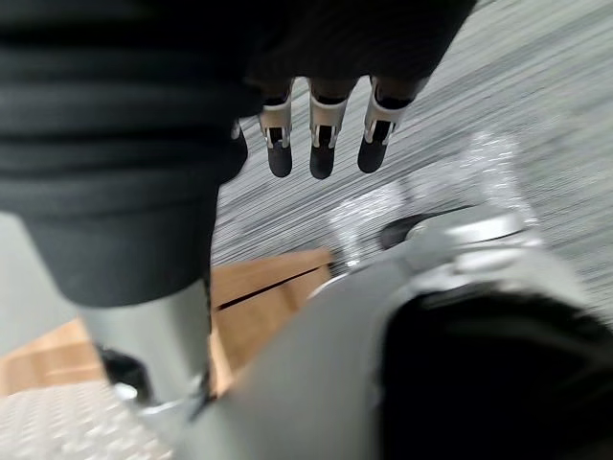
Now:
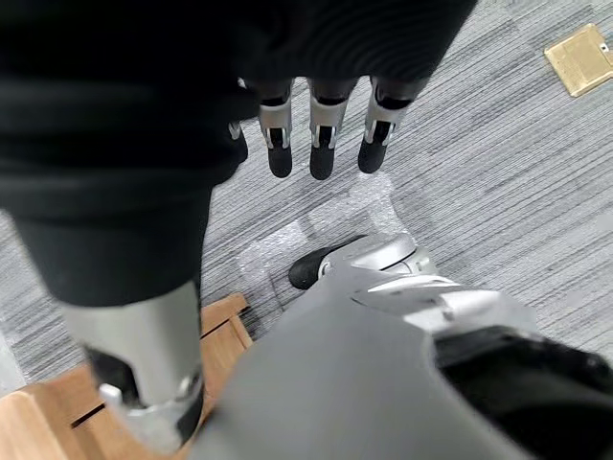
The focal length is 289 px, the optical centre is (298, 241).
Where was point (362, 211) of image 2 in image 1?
[472, 176]
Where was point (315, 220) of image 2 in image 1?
[416, 182]
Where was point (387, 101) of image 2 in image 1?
on the gripper
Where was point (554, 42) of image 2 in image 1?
out of view
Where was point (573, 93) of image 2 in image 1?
out of view
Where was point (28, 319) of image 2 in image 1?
hidden
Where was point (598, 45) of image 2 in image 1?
out of view
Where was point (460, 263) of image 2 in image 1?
[586, 246]
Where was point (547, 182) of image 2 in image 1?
out of view
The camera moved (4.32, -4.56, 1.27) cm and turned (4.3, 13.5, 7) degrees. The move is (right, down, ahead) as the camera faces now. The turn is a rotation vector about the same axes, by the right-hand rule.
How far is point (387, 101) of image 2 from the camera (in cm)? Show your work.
Match in image 1: it moves with the camera, so can't triangulate
Estimated depth ≈ 12.5 cm
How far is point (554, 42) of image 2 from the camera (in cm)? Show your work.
Match in image 1: out of view, so can't triangulate
Estimated depth ≈ 54.9 cm
